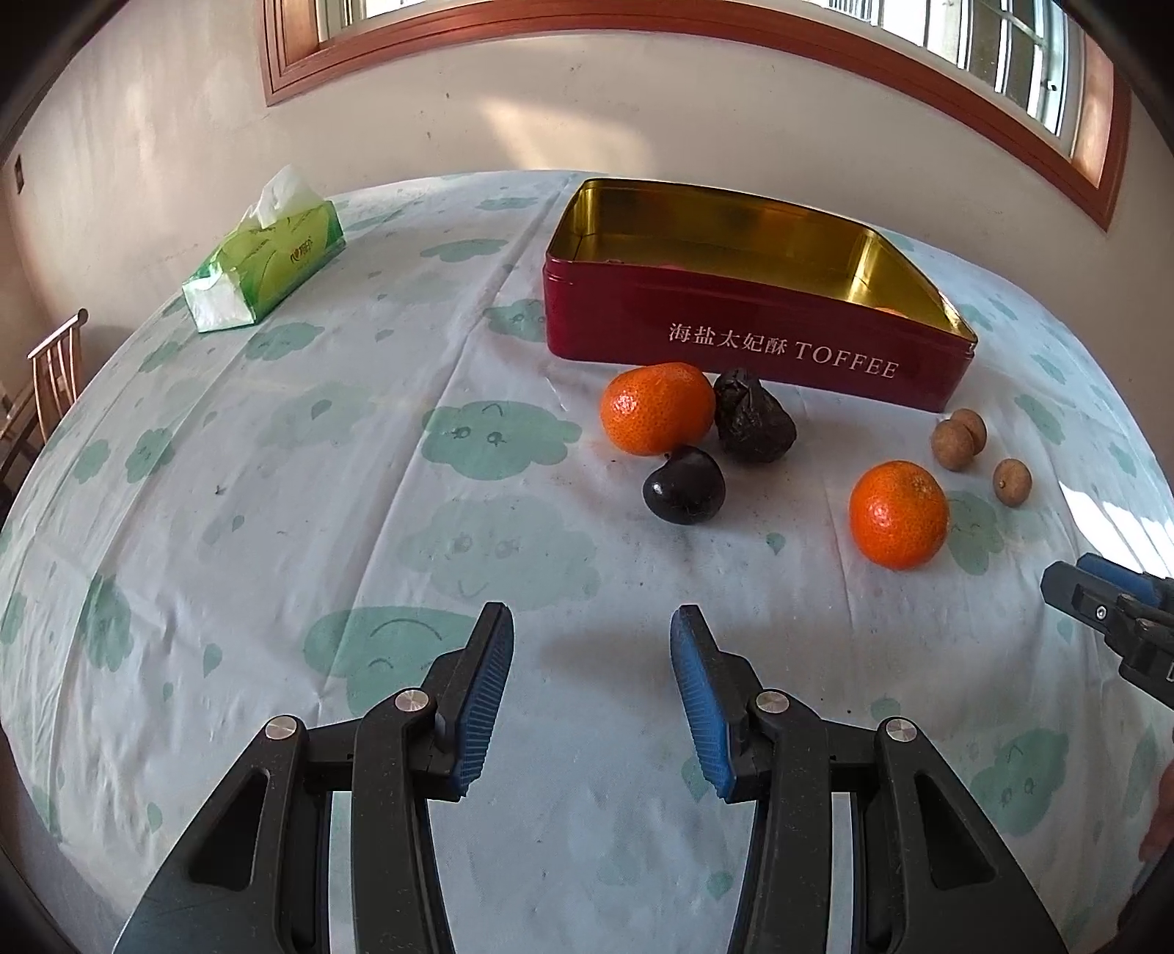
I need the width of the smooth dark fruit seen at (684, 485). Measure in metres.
0.024 metres
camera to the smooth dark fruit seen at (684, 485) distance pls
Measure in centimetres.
It's roughly 14.3 centimetres from the lens.
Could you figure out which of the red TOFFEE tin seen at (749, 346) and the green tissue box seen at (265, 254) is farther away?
The green tissue box is the farther one.
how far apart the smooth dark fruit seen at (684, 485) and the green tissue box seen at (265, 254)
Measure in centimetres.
I get 34.7 centimetres.
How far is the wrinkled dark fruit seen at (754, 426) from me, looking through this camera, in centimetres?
About 15.3 centimetres from the camera.
